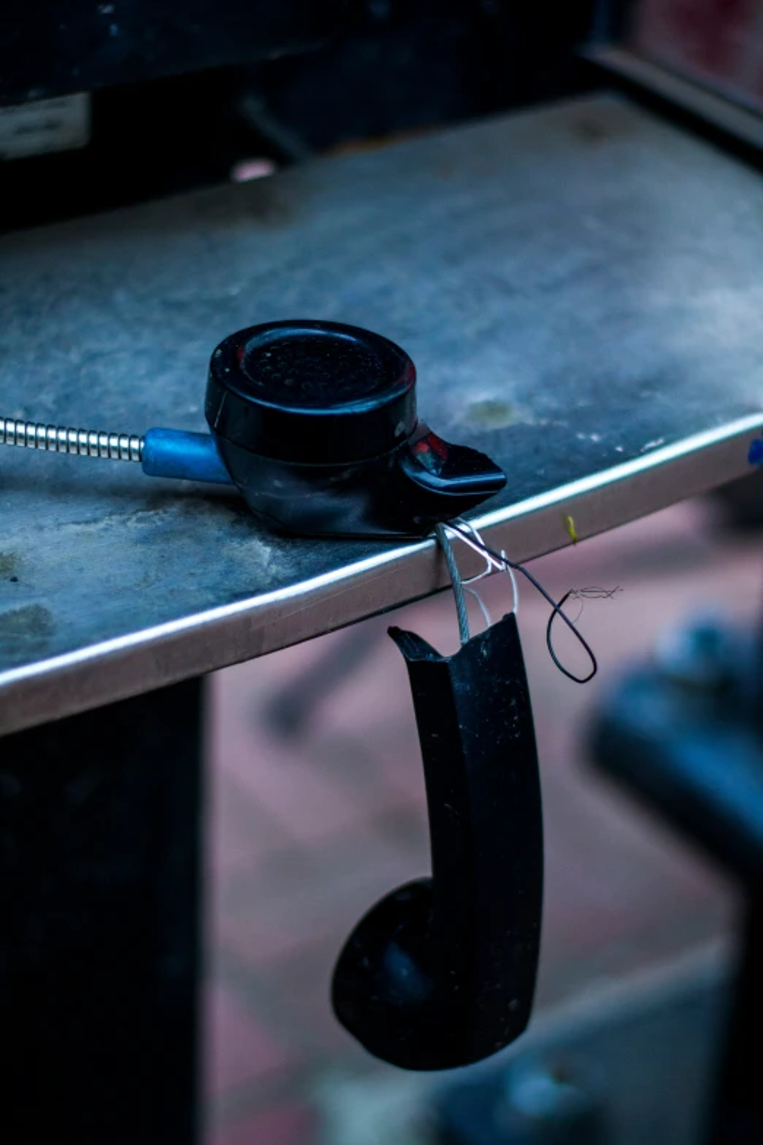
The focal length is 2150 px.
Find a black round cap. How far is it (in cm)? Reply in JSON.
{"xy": [312, 392], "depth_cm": 61.9}
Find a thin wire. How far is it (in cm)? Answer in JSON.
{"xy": [545, 597], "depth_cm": 67.0}
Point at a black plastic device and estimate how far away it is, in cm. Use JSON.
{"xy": [335, 435], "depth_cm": 61.0}
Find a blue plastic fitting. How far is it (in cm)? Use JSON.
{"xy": [183, 456], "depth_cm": 64.5}
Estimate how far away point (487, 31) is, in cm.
95.7
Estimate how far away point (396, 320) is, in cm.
74.5
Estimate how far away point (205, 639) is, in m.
0.603
